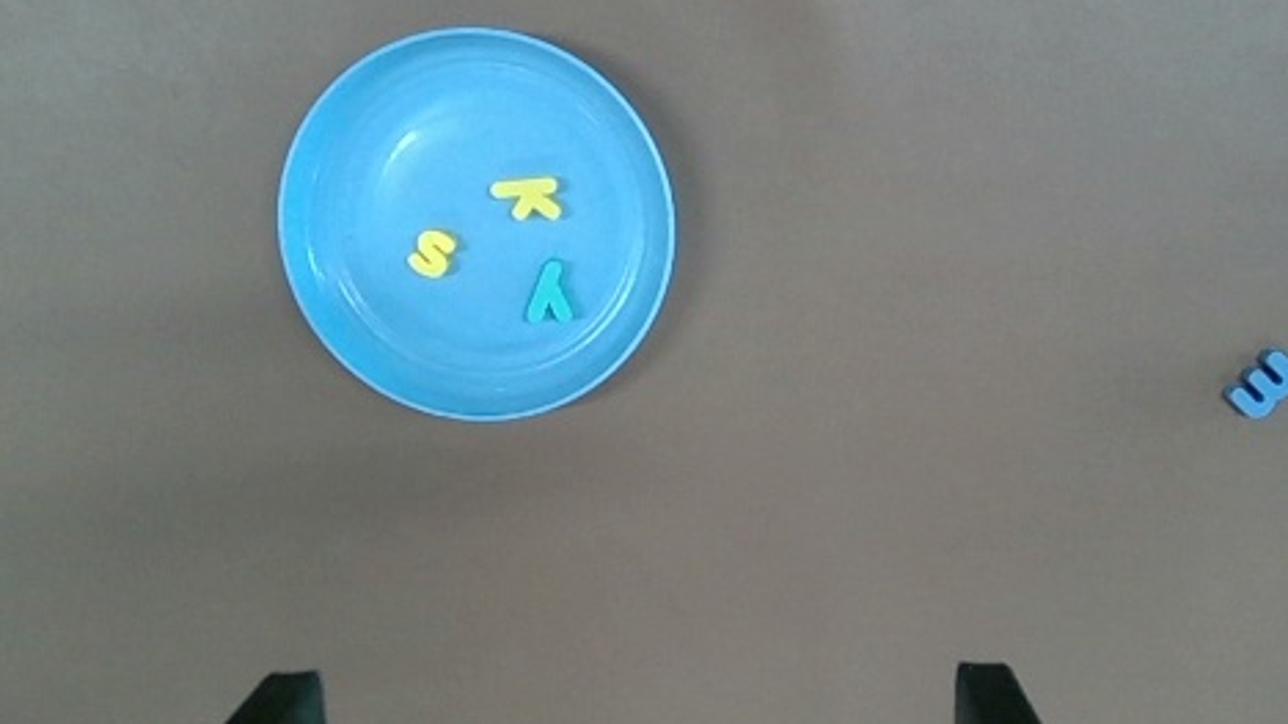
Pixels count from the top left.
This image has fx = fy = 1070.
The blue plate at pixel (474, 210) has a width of 0.20m.
